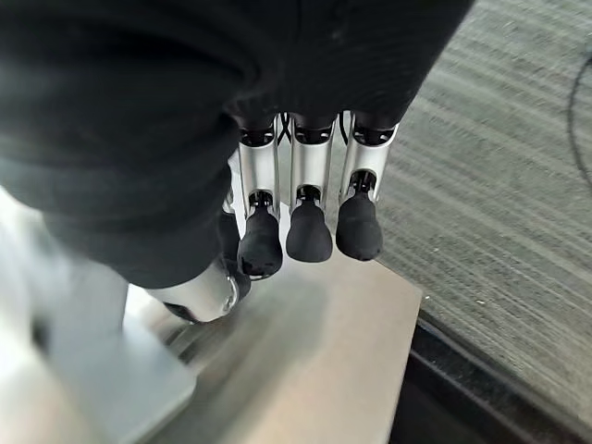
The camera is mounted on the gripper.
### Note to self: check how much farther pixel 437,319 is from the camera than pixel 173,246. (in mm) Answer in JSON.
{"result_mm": 417}

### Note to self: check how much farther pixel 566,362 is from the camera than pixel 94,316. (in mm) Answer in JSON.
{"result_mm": 302}

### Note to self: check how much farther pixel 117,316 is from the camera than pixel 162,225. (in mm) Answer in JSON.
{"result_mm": 62}

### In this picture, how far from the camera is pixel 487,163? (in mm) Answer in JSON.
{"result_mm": 430}

